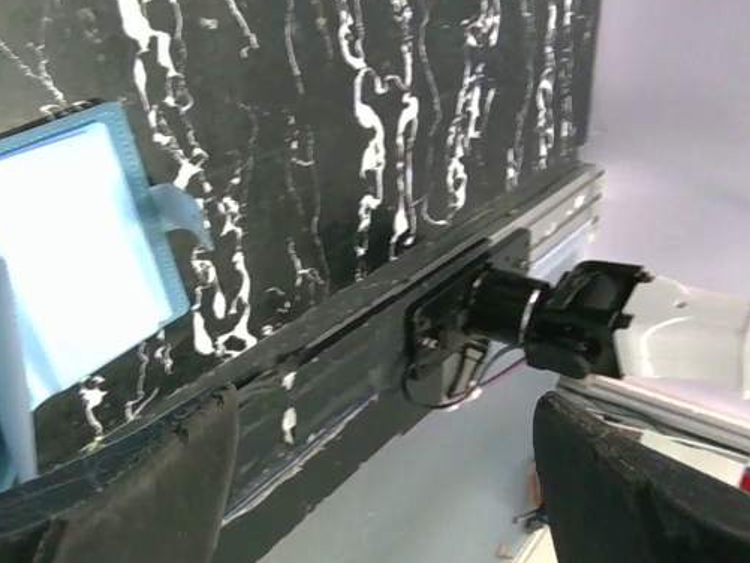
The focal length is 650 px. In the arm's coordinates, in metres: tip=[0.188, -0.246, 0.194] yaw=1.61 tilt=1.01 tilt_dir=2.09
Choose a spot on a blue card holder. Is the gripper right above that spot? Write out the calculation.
Blue card holder: pixel (0, 282)
Spot straight below the gripper: (6, 248)
Error right in the picture ≈ -0.025 m
Error up in the picture ≈ 0.009 m, after correcting for the viewing angle (in raw pixels, the point is below the landing spot)
Picture right, in the arm's axes = (cos(yaw), sin(yaw)) = (cos(1.61), sin(1.61)) = (-0.039, 0.999)
Picture up, in the arm's axes = (-sin(yaw), cos(yaw)) = (-0.999, -0.039)
Move = error right · picture right + error up · picture up = -0.025 · (-0.039, 0.999) + 0.009 · (-0.999, -0.039) = (-0.008, -0.025) m
New position = tip + move = (0.188, -0.246) + (-0.008, -0.025) = (0.180, -0.271) m
Distance to move = √((-0.008)² + (-0.025)²) = 0.026 m
Lined up (within 0.02 m)? 0.026 ≥ 0.02, so no
